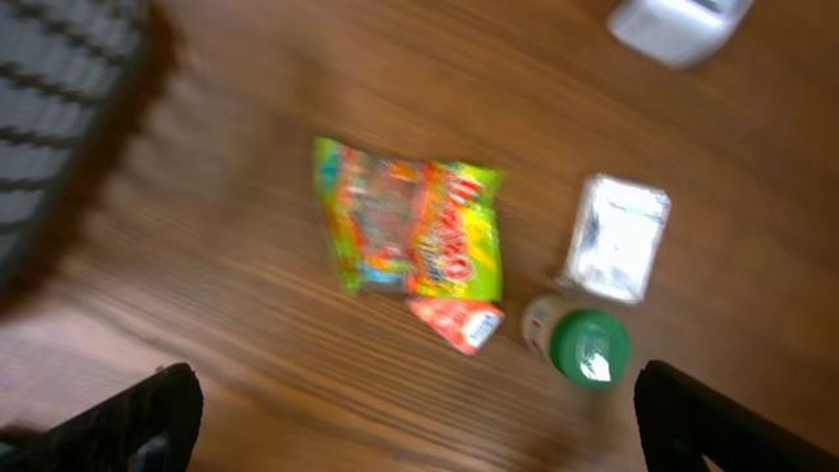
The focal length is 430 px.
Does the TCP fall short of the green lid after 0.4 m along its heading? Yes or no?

No

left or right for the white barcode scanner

Right

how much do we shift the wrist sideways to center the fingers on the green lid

Right by 0.140 m

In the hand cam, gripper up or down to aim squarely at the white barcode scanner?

Up

